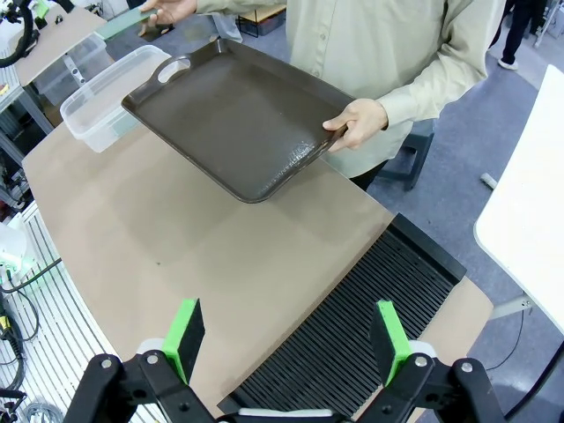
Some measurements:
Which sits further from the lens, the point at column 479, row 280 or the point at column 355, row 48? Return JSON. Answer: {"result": "point at column 479, row 280"}
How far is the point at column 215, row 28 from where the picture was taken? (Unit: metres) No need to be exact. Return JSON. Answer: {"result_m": 2.18}
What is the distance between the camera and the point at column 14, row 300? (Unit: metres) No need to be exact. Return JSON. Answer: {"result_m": 0.69}
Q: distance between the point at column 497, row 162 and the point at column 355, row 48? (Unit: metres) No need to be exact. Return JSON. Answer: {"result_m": 1.79}
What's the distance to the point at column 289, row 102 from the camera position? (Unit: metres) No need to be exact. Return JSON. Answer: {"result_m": 0.56}
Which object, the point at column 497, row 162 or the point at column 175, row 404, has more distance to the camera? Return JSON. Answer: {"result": "point at column 497, row 162"}
